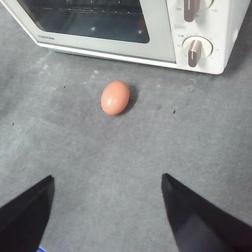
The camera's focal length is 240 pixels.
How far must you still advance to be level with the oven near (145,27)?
The gripper's remaining advance to be level with the oven near (145,27) is 0.230 metres.
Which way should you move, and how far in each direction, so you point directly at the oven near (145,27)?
You point straight at the oven near (145,27) after moving 0.049 metres right and 0.079 metres up.
